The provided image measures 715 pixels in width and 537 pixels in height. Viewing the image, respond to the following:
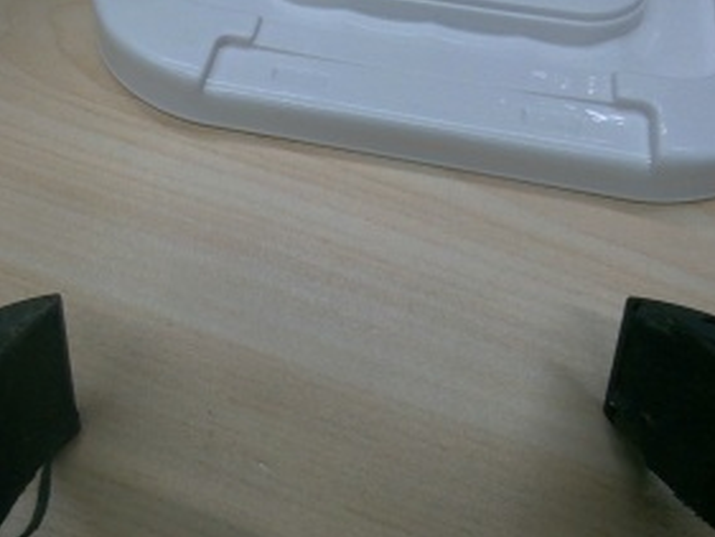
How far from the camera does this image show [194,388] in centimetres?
9.6

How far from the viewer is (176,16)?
0.122 m

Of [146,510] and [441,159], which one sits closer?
[146,510]

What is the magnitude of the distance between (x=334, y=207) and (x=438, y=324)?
0.033 m

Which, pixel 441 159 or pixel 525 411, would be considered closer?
pixel 525 411

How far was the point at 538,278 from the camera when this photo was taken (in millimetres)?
114

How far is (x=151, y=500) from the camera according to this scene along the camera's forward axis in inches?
3.40

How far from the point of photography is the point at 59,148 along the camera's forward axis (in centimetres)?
11.8

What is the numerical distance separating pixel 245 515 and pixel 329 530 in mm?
14

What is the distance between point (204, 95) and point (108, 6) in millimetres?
33

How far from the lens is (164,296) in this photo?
104 millimetres

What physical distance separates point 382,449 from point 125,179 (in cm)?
7.7

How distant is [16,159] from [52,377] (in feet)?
0.223

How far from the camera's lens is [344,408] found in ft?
0.320

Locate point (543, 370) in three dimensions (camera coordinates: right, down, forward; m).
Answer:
(0.033, 0.019, 0.105)

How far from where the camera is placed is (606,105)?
12.4 centimetres

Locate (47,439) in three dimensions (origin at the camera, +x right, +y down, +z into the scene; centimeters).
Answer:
(-4.3, 2.4, 7.1)

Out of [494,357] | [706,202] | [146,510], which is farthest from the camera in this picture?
[706,202]

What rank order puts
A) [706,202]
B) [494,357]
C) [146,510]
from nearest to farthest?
[146,510] → [494,357] → [706,202]

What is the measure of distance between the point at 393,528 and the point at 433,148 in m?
0.076

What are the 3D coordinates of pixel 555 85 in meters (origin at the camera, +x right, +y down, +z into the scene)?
(0.043, -0.040, 0.128)

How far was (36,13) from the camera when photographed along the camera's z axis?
0.137m
